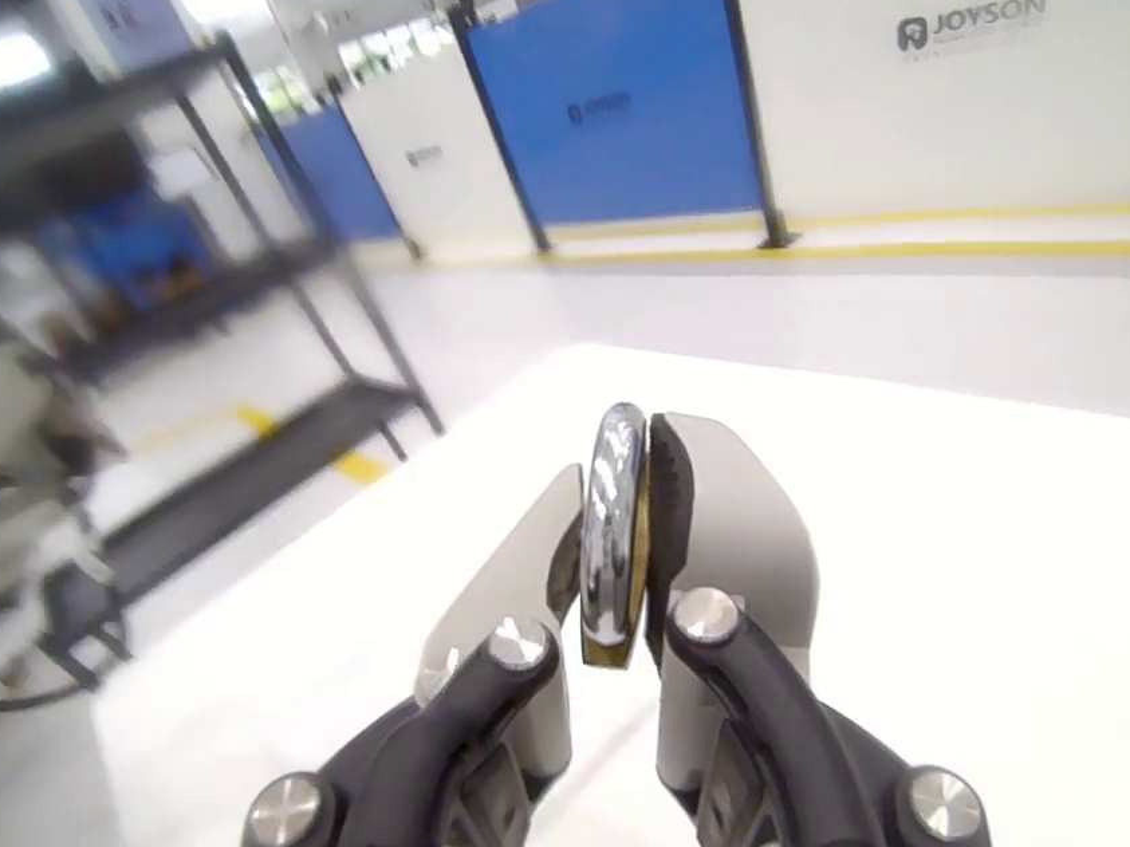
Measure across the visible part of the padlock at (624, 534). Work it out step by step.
Real span ≈ 1.2 cm
Endpoints: (581, 533), (649, 536)
Span in pixels = sqrt((649 - 581)^2 + (536 - 533)^2) = 68 px
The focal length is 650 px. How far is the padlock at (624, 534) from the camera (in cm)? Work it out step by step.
Depth = focal length * real span / span in pixels = 650 * 1.2 / 68 = 11.5 cm
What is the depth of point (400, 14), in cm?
444.8
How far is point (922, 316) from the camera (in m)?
1.754
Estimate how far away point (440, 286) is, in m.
3.584
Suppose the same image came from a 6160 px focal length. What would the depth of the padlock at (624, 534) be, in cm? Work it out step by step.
Depth = focal length * real span / span in pixels = 6160 * 1.2 / 68 = 108.7 cm
